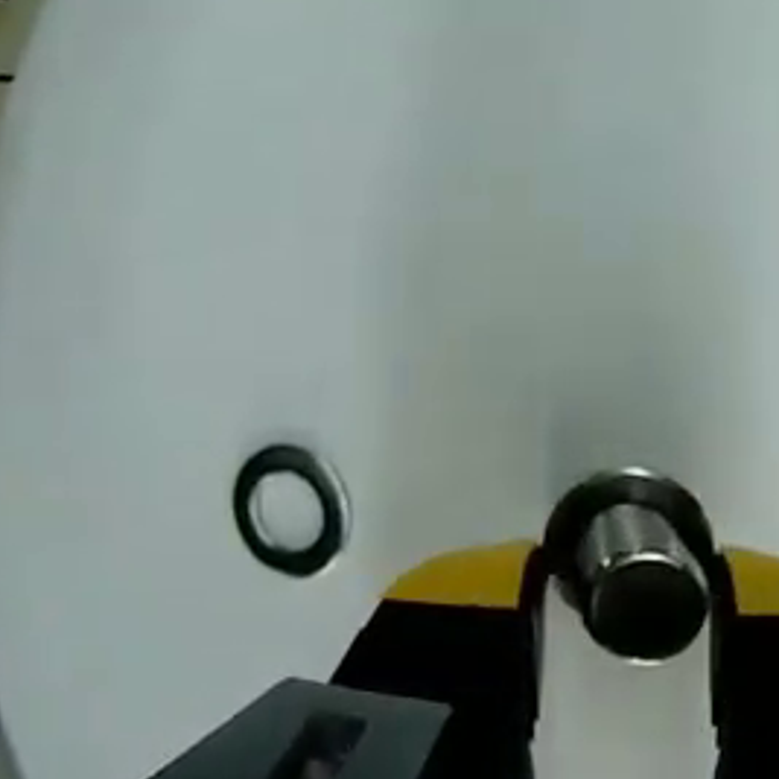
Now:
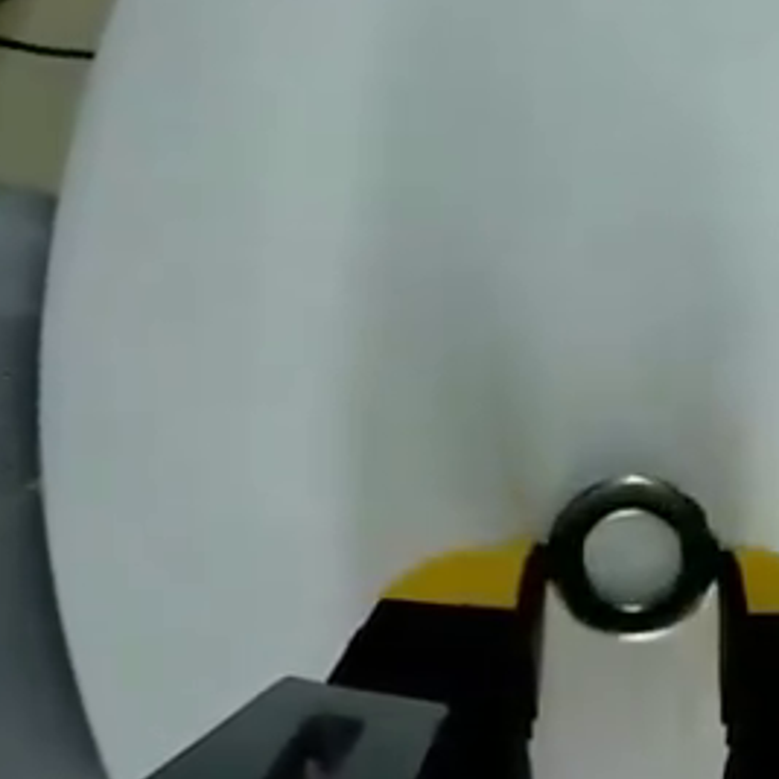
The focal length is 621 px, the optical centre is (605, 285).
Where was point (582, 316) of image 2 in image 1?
[246, 311]
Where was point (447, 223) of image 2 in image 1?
[178, 233]
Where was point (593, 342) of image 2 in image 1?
[251, 332]
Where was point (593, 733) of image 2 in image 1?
[243, 651]
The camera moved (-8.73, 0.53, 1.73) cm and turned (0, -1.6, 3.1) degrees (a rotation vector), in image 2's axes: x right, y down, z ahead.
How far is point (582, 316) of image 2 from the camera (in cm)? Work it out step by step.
Same point in image 1: (246, 311)
Lens distortion: too large to triangulate
Depth by eye ≈ 13.4 cm
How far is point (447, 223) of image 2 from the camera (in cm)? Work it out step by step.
Same point in image 1: (178, 233)
Lens distortion: too large to triangulate
Depth by eye ≈ 13.9 cm
